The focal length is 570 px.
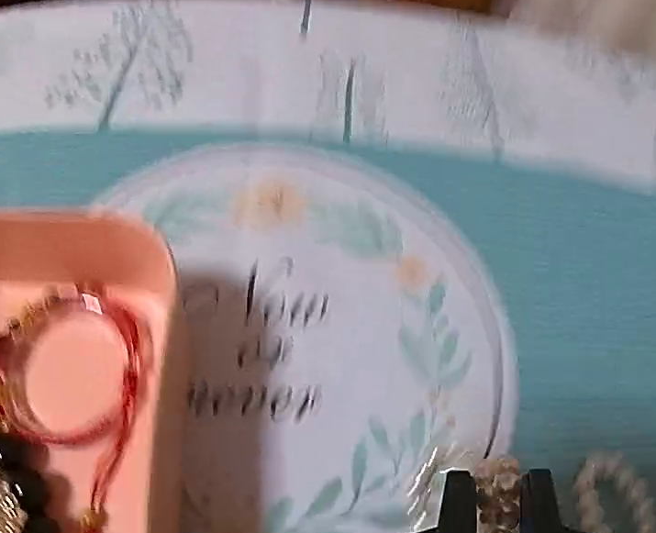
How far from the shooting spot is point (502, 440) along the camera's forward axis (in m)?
0.196

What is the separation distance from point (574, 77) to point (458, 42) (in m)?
0.083

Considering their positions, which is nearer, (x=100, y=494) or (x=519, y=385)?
(x=100, y=494)

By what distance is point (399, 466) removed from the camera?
189 millimetres

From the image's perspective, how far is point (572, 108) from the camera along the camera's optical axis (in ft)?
1.054

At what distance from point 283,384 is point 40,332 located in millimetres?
102

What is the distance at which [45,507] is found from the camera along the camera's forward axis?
0.165 metres

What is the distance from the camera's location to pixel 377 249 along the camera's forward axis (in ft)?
0.791

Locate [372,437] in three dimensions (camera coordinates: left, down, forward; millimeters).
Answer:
(-15, 60, 194)

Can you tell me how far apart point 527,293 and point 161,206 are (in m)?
0.166

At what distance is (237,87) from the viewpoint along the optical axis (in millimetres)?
294

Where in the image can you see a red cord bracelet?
(69,368)

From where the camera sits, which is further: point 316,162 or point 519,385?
point 316,162

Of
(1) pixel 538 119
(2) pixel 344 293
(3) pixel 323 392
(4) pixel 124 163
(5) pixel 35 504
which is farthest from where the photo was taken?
(1) pixel 538 119

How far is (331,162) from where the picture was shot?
0.268 m

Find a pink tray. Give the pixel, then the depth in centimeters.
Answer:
[161, 386], 15.2 centimeters

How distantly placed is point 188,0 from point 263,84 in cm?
11.2

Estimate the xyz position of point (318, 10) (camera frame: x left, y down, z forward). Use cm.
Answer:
(1.5, -16.8, 34.7)

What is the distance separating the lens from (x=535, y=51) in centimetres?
35.4
